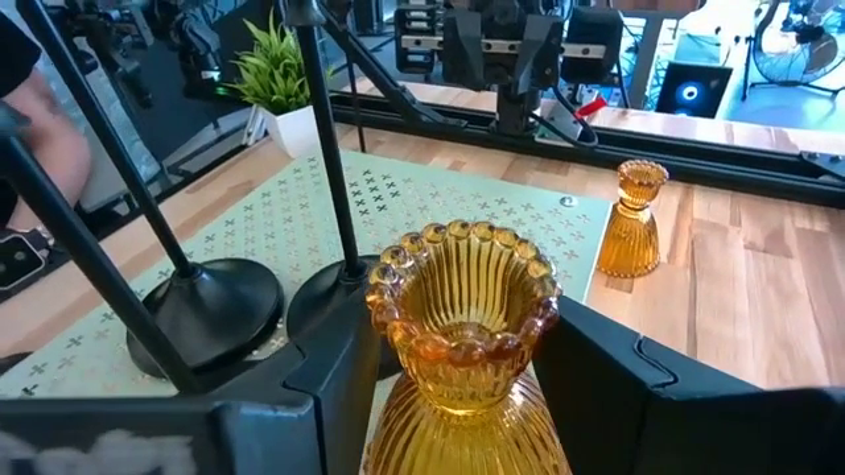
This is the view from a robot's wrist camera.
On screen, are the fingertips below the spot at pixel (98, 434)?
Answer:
no
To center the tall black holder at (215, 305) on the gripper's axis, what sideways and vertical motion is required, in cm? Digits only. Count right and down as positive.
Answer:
(-10, 4)
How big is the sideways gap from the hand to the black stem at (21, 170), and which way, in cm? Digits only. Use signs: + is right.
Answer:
-8
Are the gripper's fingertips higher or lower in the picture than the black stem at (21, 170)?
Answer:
lower
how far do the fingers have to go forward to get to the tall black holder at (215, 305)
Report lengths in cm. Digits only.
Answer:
7
